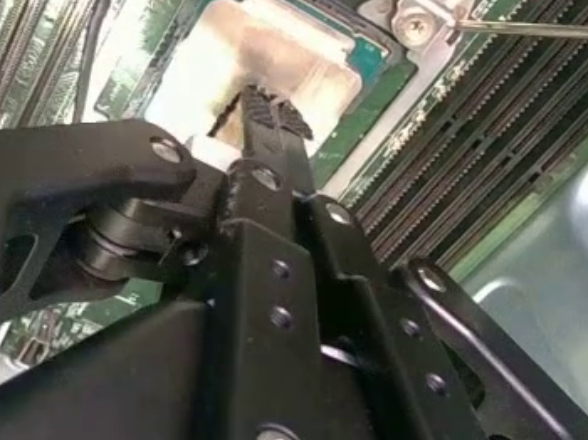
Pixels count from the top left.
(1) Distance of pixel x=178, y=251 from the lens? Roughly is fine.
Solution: Pixel x=178, y=251 sits about 11 centimeters away.
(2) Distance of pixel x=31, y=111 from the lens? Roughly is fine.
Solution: Pixel x=31, y=111 sits about 17 centimeters away.
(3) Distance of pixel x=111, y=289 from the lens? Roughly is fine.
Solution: Pixel x=111, y=289 sits about 11 centimeters away.
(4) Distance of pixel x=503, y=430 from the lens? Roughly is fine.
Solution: Pixel x=503, y=430 sits about 11 centimeters away.
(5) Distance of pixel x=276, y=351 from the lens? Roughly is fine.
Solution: Pixel x=276, y=351 sits about 8 centimeters away.
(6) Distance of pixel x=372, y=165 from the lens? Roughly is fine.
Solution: Pixel x=372, y=165 sits about 18 centimeters away.
